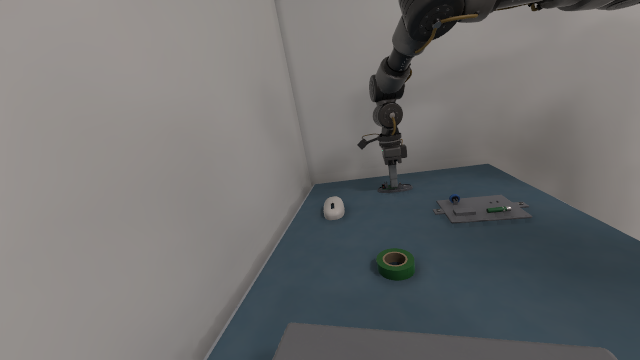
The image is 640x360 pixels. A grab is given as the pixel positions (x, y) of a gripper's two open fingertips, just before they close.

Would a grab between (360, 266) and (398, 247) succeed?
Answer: No

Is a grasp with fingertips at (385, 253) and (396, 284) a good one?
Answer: Yes

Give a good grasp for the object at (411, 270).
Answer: [[371, 266], [421, 266]]

